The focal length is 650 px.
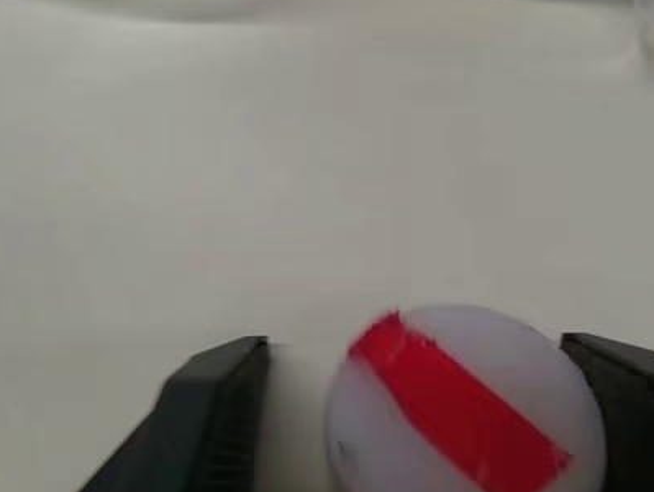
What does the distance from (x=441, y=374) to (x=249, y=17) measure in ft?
0.372

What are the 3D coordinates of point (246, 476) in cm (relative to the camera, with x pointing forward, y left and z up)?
(8.0, 1.0, -2.9)

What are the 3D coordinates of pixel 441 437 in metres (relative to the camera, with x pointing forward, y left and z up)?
(0.074, -0.014, -0.023)

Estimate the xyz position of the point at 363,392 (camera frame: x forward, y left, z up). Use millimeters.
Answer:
(81, -5, -19)

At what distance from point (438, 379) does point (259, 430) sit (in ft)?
0.089

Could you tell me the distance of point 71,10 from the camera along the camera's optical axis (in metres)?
0.167

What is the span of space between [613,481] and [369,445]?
0.031 meters

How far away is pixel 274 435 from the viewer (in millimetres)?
91

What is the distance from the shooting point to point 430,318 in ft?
0.282

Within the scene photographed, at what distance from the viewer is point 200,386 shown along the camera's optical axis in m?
0.075

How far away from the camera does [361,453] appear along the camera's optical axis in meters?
0.077

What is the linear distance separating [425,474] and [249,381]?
0.089ft

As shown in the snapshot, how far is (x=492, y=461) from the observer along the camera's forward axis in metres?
0.072

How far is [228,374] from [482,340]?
0.109ft

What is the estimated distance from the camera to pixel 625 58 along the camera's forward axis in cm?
15.1

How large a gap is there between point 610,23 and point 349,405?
126mm

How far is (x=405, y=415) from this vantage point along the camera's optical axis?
7.7 cm

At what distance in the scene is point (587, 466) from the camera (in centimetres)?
7.5
